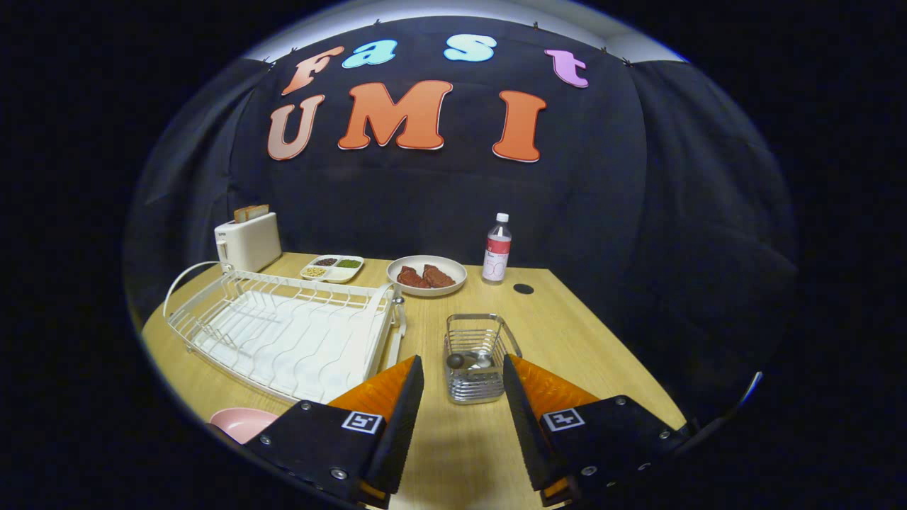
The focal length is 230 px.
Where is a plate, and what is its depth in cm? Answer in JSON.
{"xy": [451, 268], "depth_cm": 61.7}
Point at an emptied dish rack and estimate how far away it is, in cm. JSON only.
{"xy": [294, 331], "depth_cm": 28.6}
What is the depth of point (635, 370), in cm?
26.7
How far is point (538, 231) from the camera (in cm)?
71.5
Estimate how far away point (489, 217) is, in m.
0.688
